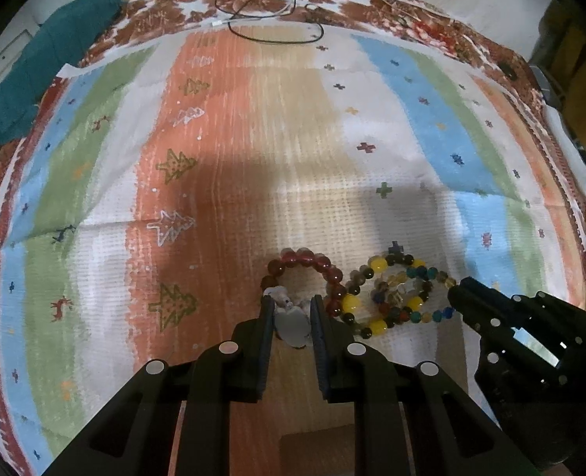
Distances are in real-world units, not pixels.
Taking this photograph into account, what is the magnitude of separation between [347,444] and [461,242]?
0.21m

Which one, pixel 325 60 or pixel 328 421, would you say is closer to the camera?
pixel 328 421

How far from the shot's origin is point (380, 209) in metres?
0.20

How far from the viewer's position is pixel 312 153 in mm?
219

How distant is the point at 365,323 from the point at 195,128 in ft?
0.80

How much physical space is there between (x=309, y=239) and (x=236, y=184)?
79 millimetres

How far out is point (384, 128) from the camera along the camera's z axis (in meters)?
0.24

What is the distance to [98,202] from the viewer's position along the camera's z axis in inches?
6.99

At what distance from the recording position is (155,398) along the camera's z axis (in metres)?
0.05

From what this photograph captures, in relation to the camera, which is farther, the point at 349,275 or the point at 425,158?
the point at 425,158

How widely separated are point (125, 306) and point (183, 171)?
12.9 cm

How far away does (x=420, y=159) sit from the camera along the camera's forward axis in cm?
23.4

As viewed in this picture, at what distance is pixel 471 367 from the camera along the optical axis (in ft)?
0.50

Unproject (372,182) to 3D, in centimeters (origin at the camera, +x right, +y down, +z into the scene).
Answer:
(7.4, -5.2, 21.1)

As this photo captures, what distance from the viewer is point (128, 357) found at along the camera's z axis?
0.447ft

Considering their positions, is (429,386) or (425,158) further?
(425,158)

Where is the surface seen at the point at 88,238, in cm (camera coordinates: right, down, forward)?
(-19.0, -0.1, 16.4)

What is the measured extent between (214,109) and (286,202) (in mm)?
142

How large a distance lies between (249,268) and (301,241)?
0.149 ft

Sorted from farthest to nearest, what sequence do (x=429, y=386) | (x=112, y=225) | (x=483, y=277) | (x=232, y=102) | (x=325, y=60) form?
(x=325, y=60) > (x=232, y=102) > (x=483, y=277) > (x=112, y=225) > (x=429, y=386)

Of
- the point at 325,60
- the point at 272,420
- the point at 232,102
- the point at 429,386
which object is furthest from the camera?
the point at 325,60

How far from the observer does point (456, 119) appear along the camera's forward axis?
0.928ft

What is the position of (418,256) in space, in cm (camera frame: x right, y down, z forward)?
(11.3, 1.6, 19.5)
